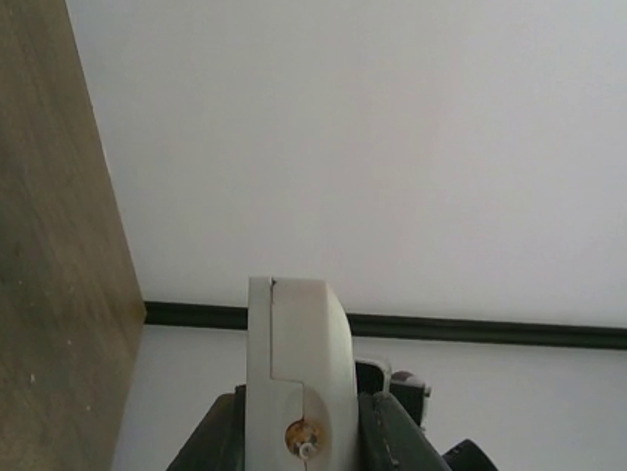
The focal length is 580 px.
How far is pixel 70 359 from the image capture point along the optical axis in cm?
59.7

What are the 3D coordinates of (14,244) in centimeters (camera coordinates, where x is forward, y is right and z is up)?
(45.6, -24.0, -0.7)

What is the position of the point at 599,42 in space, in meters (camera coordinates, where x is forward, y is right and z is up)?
(0.600, 0.300, 0.203)

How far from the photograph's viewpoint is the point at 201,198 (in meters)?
0.774

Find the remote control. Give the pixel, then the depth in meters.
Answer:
(297, 361), 0.081 meters

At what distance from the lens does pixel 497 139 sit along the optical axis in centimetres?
70.0

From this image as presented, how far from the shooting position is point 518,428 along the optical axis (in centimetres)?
91.1

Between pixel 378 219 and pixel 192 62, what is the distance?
0.334m

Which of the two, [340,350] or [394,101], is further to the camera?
[394,101]

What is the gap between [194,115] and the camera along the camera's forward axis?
0.671 m

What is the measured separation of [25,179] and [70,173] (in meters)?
0.099

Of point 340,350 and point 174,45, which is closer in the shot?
point 340,350

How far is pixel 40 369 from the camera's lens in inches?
20.67

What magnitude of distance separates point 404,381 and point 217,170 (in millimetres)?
524

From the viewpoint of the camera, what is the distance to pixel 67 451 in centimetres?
60.3

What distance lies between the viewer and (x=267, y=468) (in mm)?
67

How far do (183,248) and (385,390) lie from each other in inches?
25.18

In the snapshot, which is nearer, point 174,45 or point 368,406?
point 368,406
